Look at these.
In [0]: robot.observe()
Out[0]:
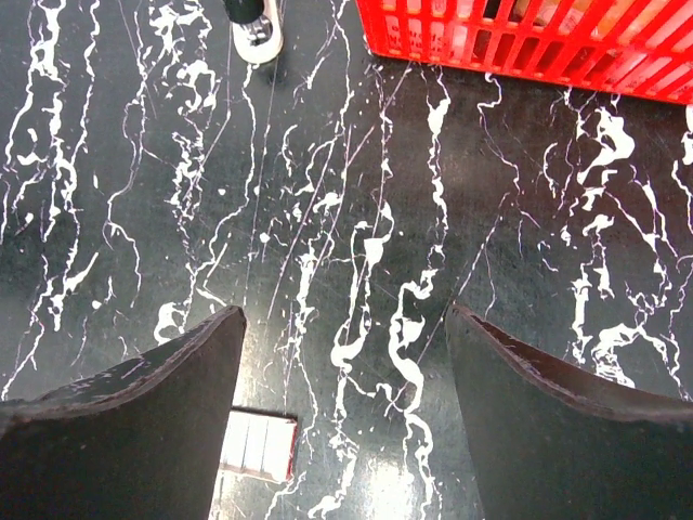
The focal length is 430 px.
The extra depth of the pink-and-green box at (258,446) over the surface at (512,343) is 18.1 cm.
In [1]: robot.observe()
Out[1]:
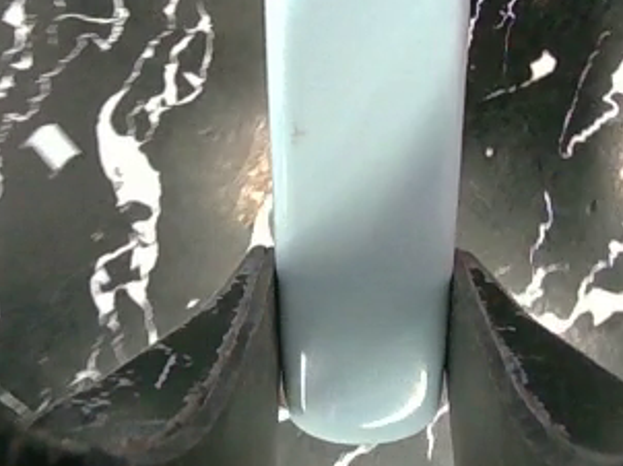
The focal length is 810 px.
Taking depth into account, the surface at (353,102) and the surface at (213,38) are 11.6 cm apart.
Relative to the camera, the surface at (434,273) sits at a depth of 12.8 cm.
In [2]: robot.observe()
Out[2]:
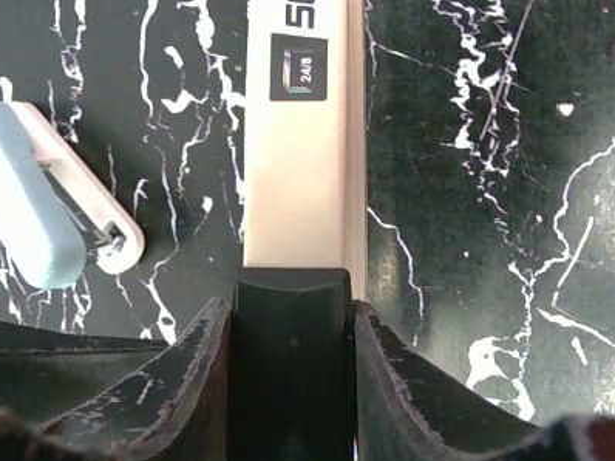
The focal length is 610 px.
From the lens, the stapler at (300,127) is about 13.1 cm away.
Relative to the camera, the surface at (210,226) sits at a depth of 28.1 cm.
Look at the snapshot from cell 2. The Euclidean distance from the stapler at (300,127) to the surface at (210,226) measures 15.8 cm.
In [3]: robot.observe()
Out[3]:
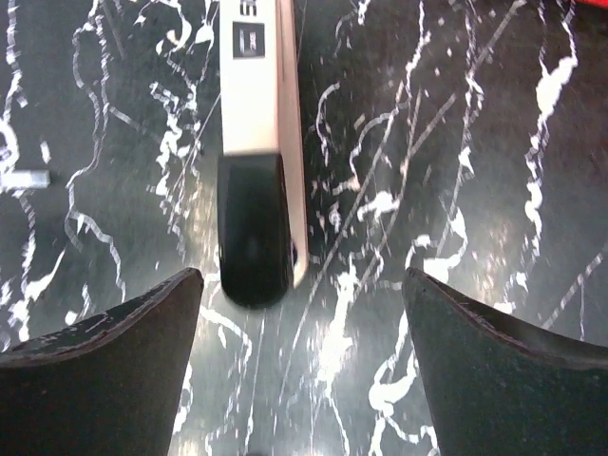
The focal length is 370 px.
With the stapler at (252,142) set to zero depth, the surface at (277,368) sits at 7.0 cm.
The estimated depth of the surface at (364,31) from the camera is 18.2 cm.
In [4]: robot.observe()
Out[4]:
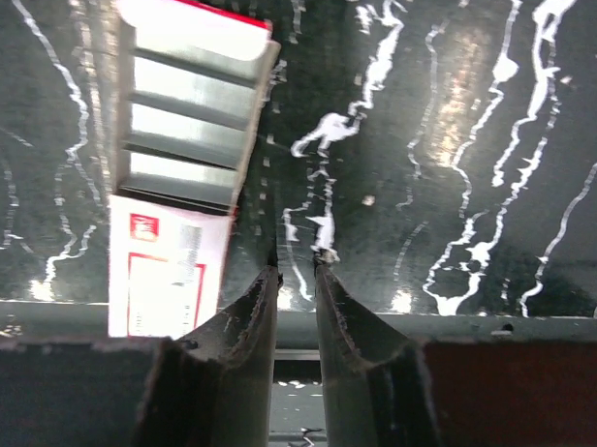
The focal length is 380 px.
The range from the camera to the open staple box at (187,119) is 12.0 cm.
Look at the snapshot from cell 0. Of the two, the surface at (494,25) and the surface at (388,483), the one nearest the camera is the surface at (494,25).
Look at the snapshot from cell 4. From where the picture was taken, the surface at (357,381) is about 6.5 cm away.
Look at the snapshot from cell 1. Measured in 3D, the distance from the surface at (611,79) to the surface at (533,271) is 5.4 cm.
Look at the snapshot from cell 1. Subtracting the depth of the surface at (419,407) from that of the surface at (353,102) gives -2.0 cm.
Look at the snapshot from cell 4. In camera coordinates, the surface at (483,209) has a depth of 14.3 cm.
